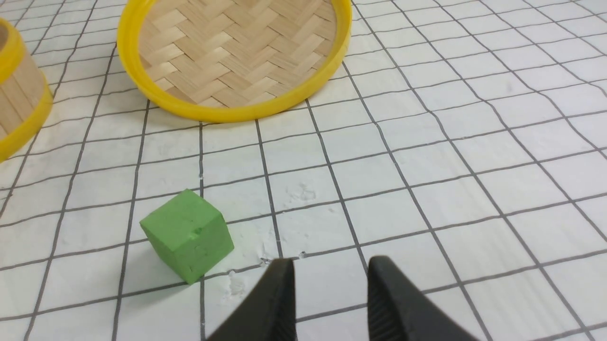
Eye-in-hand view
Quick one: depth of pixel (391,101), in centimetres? 36.7
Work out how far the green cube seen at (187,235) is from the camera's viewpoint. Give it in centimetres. 22.5
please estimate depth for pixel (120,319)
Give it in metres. 0.233
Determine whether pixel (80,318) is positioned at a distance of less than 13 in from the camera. yes
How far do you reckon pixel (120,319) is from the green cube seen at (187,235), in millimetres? 60
